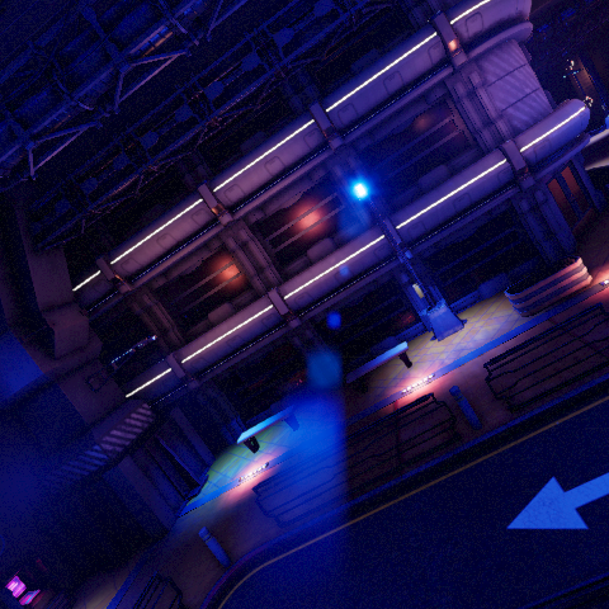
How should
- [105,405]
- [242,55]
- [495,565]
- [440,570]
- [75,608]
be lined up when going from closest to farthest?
[495,565] → [440,570] → [242,55] → [75,608] → [105,405]

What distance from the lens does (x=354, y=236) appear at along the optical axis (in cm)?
1556

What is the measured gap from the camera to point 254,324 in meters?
16.0

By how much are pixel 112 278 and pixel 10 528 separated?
28.5 feet

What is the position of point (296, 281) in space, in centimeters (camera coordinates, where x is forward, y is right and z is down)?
(1542, -24, -92)

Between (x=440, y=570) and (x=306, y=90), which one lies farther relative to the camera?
(x=306, y=90)

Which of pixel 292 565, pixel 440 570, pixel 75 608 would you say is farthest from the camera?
pixel 75 608

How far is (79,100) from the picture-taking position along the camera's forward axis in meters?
8.28

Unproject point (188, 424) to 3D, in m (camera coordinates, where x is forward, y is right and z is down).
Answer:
(17.46, -4.69, 4.92)

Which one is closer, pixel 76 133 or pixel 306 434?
pixel 76 133

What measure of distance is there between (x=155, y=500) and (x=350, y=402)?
7.20 meters

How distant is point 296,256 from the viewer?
53.8ft

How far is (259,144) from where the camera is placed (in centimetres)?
1527

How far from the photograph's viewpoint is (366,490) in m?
9.25

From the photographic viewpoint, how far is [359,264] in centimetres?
1479

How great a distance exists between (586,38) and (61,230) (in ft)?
128

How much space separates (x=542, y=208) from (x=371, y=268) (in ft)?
21.6

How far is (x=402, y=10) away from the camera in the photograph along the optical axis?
44.2 feet

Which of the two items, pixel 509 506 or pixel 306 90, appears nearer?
pixel 509 506

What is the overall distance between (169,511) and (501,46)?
65.1ft

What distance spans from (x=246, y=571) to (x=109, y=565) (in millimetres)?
7135

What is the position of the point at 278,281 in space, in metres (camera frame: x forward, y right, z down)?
(16.20, -0.95, -0.96)

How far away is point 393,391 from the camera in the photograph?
42.3 feet
